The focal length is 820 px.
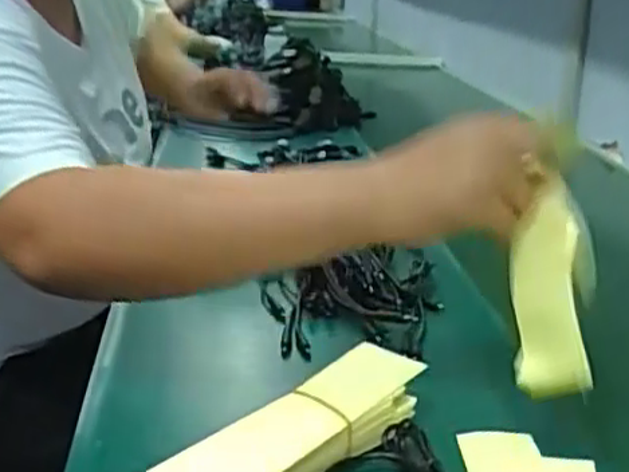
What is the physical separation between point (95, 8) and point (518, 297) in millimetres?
659

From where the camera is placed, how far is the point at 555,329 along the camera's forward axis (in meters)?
0.504

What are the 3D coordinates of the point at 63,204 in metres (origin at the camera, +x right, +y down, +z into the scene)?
(-0.178, -0.022, 0.581)

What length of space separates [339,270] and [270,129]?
536mm

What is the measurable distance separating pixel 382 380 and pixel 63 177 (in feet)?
0.833

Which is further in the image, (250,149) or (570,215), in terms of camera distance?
(250,149)

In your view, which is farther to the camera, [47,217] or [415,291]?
[415,291]

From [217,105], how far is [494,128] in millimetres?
537

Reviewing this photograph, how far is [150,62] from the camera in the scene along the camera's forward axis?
119.2 centimetres

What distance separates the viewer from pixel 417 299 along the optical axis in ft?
2.461

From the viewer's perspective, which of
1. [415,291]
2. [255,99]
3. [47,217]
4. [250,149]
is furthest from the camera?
[250,149]

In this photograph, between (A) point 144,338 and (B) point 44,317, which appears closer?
(A) point 144,338

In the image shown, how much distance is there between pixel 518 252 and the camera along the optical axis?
1.731 ft

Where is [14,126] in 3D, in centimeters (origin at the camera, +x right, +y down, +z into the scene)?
(-22.3, -8.1, 61.0)

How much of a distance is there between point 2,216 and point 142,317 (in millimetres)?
133

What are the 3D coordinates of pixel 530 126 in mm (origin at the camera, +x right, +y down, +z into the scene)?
(154, -78, 581)

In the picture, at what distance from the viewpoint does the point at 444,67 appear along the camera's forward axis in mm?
2312

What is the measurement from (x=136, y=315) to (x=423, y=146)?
24.1 centimetres

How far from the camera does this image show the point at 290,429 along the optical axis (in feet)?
1.663

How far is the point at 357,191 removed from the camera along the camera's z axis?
1.972 ft

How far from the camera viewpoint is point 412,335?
67.5cm

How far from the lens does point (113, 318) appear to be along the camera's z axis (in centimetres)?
60.2

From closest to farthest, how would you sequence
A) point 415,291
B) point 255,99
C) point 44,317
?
point 415,291 < point 44,317 < point 255,99
